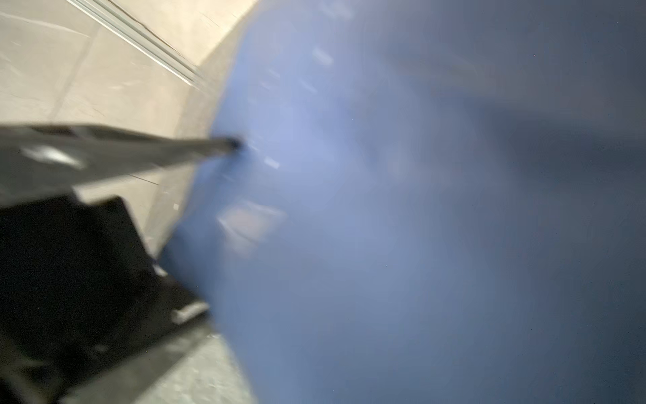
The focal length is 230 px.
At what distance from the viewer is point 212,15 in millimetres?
458

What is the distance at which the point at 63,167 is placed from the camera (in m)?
0.060

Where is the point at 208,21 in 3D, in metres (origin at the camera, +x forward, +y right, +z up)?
(0.470, -0.214, 0.352)

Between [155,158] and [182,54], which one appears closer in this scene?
[155,158]

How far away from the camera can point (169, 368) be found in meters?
0.091

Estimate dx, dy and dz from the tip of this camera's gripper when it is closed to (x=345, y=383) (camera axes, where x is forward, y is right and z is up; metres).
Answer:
(-0.020, 0.011, -0.005)

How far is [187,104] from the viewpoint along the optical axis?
1.610 ft

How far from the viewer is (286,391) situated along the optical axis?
6.0 centimetres

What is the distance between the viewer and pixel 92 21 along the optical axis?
1.537 ft

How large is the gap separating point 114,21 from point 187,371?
65.5cm

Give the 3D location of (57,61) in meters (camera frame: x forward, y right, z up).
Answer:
(0.429, -0.483, 0.250)

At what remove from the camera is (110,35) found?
19.18 inches

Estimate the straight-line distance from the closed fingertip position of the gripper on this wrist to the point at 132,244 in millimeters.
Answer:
104

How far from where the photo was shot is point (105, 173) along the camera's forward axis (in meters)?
0.065

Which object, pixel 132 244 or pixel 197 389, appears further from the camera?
pixel 197 389

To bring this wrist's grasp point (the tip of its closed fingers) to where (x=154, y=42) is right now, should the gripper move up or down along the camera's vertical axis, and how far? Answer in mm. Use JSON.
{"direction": "up", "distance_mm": 399}

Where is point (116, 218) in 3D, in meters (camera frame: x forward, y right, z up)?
(0.114, -0.099, -0.007)

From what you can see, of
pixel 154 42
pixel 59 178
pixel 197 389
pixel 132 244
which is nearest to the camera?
pixel 59 178

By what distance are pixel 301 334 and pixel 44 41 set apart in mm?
680

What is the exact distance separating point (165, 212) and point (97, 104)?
0.986 ft

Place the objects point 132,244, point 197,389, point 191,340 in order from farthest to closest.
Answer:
point 197,389, point 132,244, point 191,340

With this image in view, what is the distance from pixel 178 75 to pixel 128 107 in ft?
0.478

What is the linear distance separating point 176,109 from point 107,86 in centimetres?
13.2

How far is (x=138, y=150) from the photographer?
0.068 m

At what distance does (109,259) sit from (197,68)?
0.557m

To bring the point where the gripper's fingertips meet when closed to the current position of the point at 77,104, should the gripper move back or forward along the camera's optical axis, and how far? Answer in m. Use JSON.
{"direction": "forward", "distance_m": 0.351}

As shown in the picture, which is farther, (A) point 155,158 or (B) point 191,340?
(B) point 191,340
